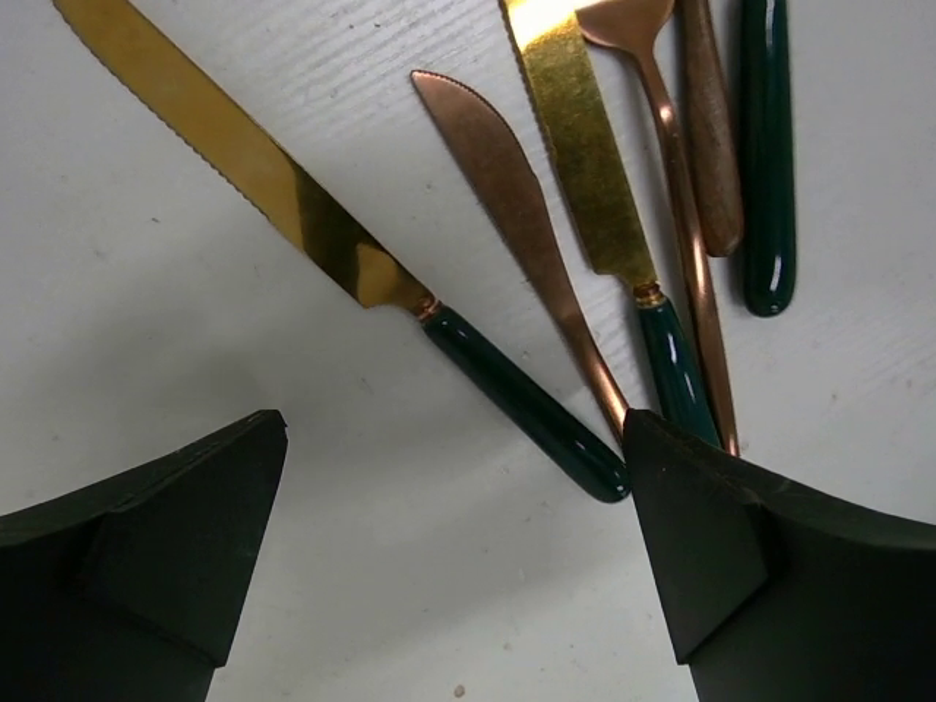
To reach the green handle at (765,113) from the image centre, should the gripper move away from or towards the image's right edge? towards
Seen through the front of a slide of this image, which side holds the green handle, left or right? right
